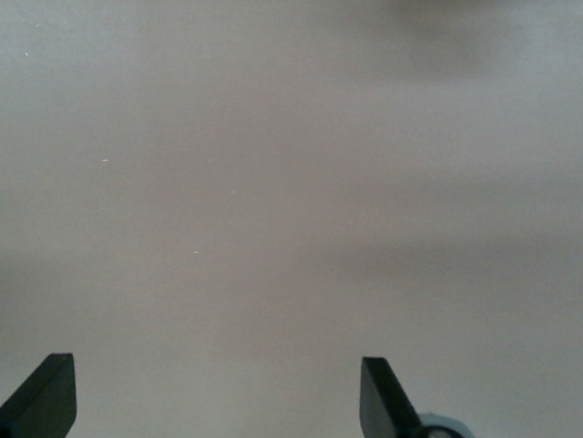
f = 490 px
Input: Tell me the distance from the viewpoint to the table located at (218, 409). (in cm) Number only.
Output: 65
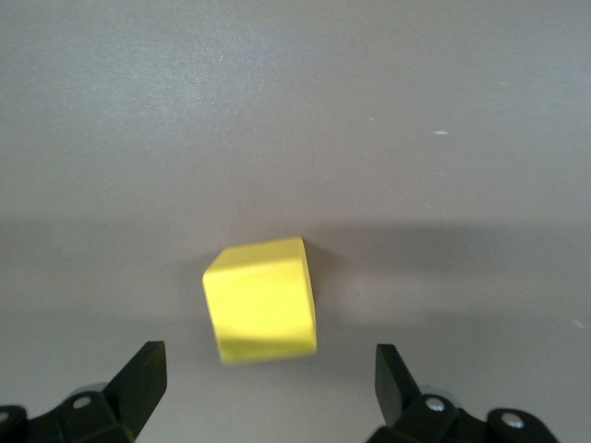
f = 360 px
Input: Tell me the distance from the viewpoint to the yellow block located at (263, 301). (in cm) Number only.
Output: 17
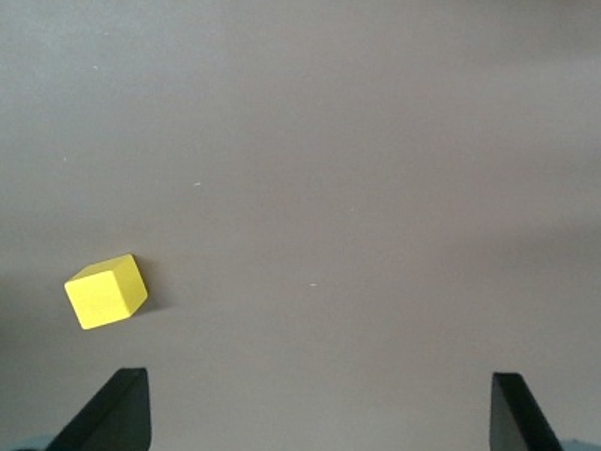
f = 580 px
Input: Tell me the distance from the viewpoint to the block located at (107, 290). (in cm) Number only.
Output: 57
